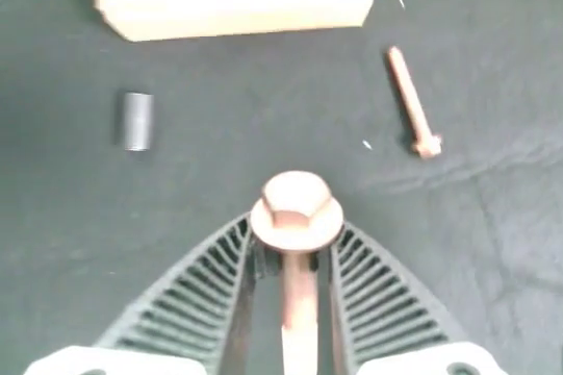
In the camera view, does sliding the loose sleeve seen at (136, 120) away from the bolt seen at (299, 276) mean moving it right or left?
left
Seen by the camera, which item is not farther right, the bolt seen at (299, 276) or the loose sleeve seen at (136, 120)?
the loose sleeve
